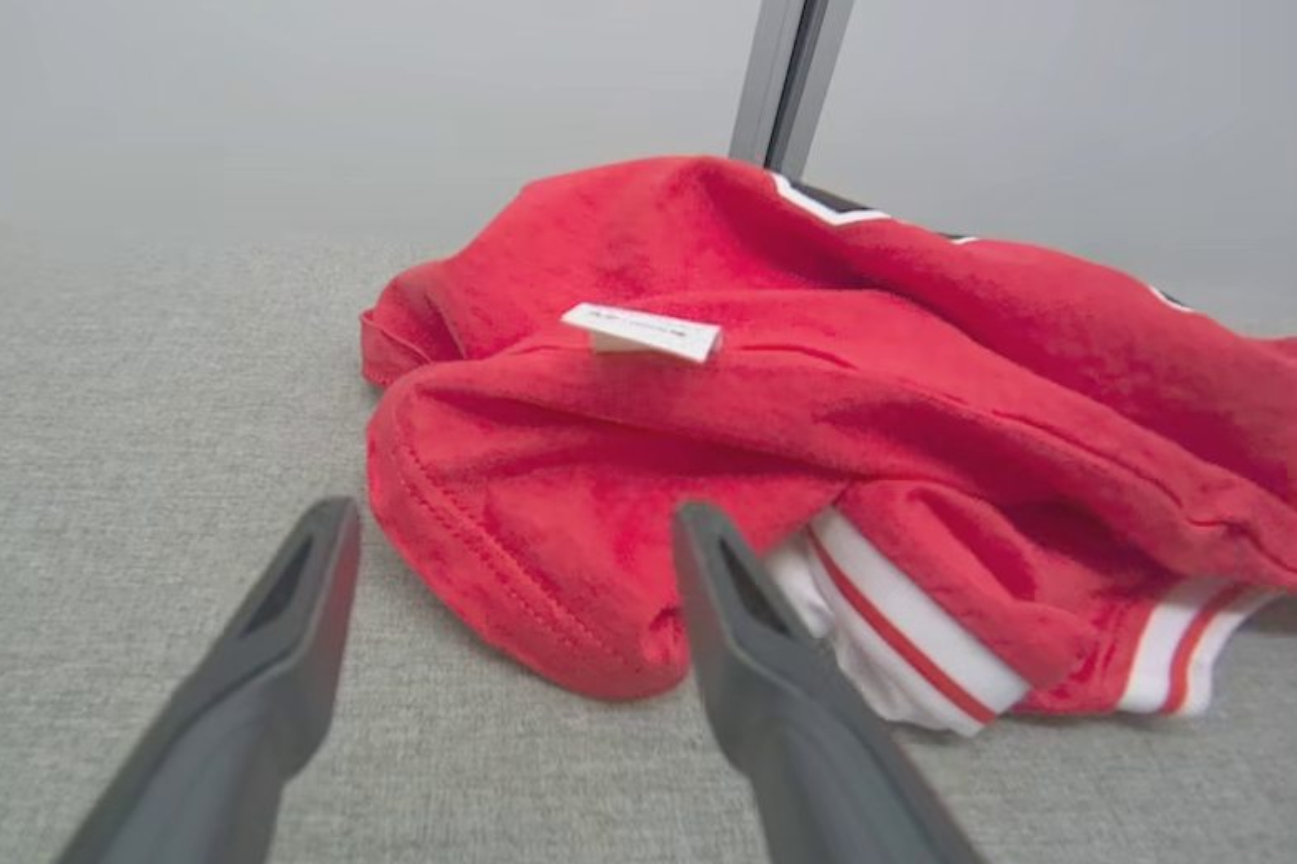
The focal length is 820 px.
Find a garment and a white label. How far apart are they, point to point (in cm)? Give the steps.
Garment: pixel (1033, 472), depth ≈ 16.5 cm
White label: pixel (620, 328), depth ≈ 15.7 cm
Difference across the image ≈ 9.0 cm
Depth difference = 16.5 − 15.7 = 0.8 cm
Straight-line distance = √(difference across the image² + depth difference²) = √(9.0² + 0.8²) = 9.0 cm
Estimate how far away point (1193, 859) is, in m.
0.149
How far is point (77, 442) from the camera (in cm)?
22.2
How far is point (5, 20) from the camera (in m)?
0.561
